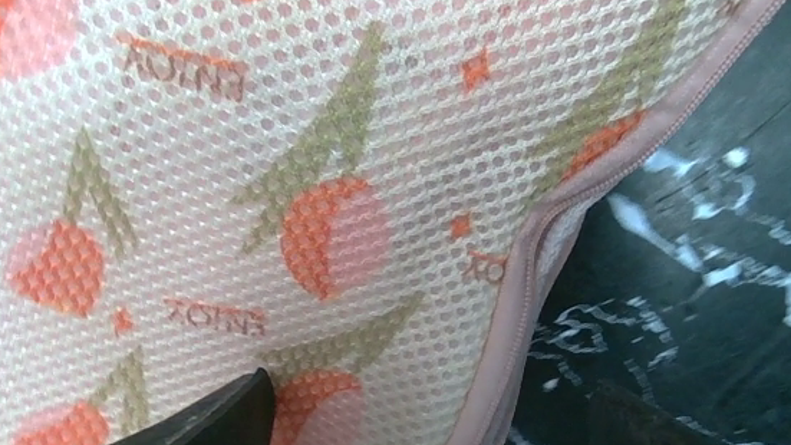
How far must the jaws travel forward to reach the level of the bag at (207, 170)? Tell me briefly. -> 2.5 centimeters along the approach axis.
For alignment with the bag at (207, 170), what lateral step should the arm take? Tell me briefly. -> Probably 4.6 centimeters left.
